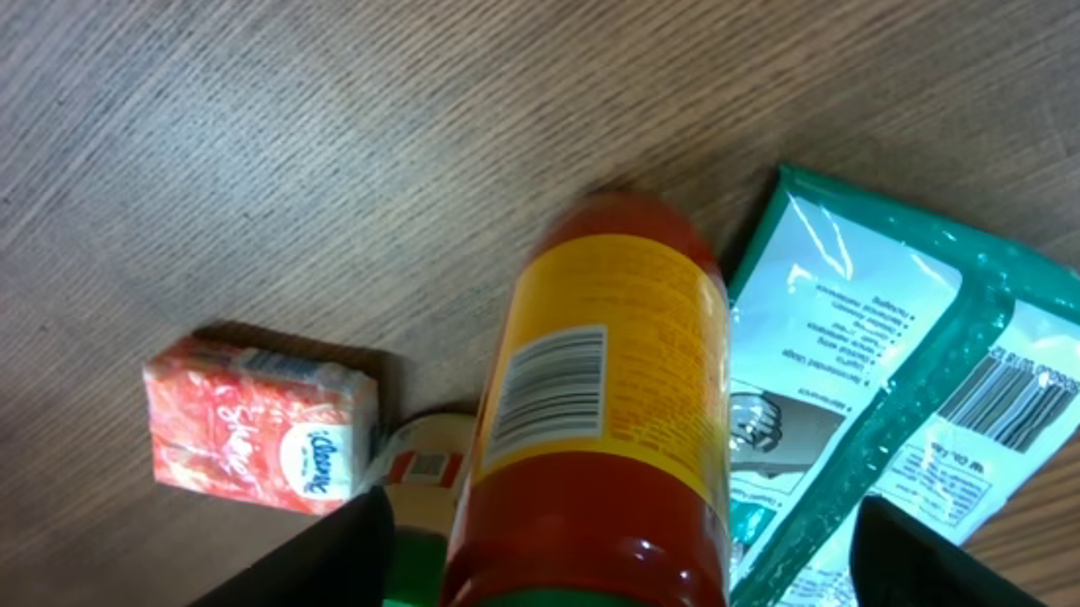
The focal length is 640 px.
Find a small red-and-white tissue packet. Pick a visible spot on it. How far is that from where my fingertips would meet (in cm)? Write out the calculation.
Where the fingertips would meet: pixel (619, 525), depth ≈ 9.5 cm
Small red-and-white tissue packet: pixel (263, 414), depth ≈ 21.8 cm
Forward = object depth − fingertip depth = 21.8 − 9.5 = 12.3 cm
Right of the fingertips ≈ -12.3 cm
Down from the fingertips ≈ 0.7 cm
Total distance = √(forward² + right² + down²) = √(12.3² + (-12.3)² + 0.7²) = 17.4 cm
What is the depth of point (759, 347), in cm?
20.5
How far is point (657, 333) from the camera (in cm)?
12.4
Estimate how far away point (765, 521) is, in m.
0.24
